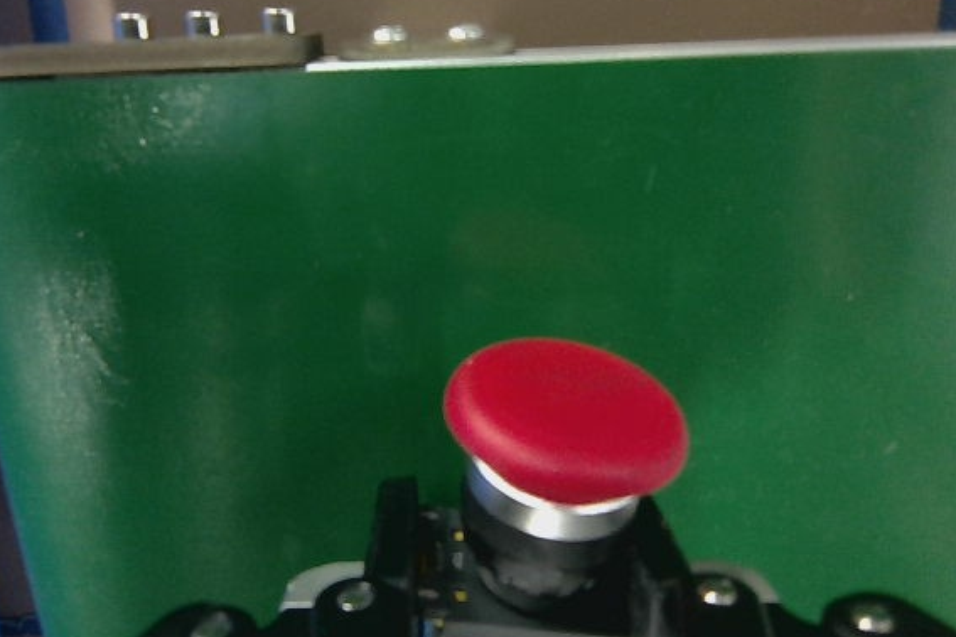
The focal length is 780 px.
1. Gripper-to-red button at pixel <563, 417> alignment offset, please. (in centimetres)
right: 0.6, then up: 3.4
